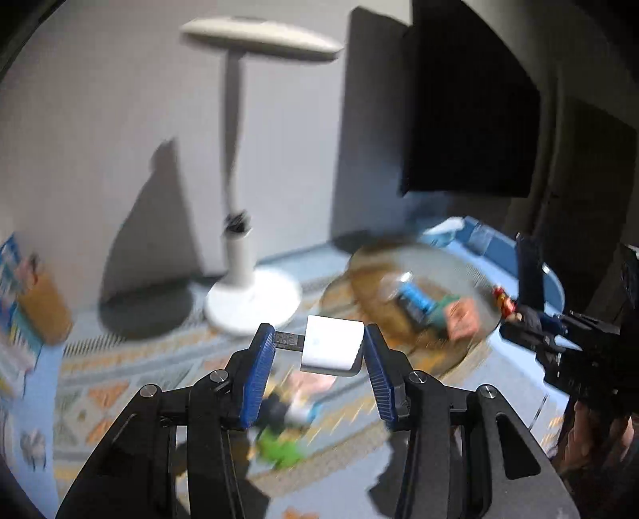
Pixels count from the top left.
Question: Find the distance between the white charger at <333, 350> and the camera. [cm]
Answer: 10.7

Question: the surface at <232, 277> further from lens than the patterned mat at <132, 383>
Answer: yep

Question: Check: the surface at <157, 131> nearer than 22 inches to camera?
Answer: yep

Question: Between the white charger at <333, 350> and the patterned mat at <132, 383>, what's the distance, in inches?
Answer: 12.4

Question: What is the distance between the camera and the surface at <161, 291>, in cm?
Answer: 39.0

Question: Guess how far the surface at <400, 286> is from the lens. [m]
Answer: 0.416

